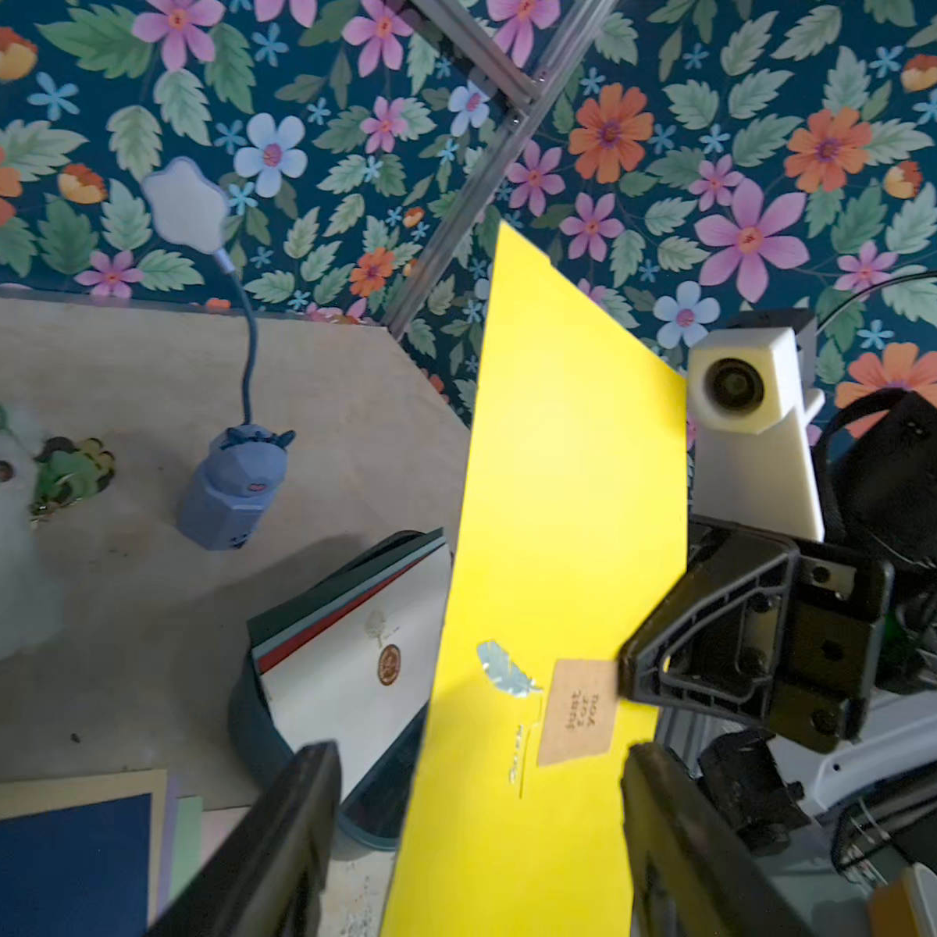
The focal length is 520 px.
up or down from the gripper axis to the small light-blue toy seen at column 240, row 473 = down
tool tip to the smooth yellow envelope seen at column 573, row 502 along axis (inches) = 2.6
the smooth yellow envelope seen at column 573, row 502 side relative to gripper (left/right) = right
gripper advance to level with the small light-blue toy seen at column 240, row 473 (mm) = 285
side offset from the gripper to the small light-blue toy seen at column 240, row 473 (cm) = left by 18.5
